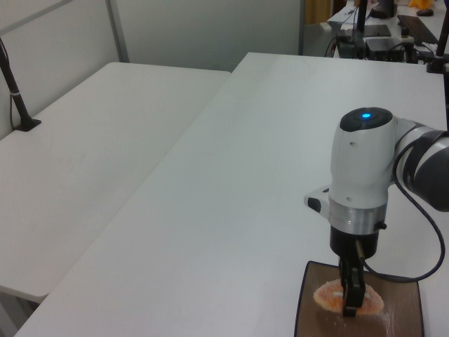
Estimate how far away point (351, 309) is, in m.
0.723
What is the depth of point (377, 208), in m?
0.628
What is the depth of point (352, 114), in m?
0.618
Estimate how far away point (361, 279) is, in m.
0.707
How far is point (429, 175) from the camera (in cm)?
57.4
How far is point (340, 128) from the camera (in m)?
0.609
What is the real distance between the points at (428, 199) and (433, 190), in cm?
2.9
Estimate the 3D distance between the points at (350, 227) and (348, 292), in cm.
10.9
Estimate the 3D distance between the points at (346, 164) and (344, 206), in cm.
6.9
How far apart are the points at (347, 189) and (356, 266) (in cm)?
14.0
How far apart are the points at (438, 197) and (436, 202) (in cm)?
0.9
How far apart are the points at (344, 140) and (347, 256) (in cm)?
19.8
